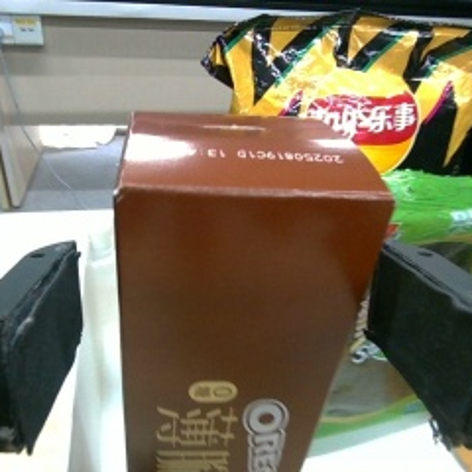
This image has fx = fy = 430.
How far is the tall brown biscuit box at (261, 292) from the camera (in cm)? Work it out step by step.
True size ≈ 4.7 cm
Edge pixels: (118, 292), (364, 292)
Size in the image = 364 - 118 = 246 px
Distance from the camera = focal length * true size / size in the image = 430 * 4.7 / 246 = 8.2 cm
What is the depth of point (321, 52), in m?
0.209
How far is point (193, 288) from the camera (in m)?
0.088
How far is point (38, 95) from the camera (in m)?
1.431
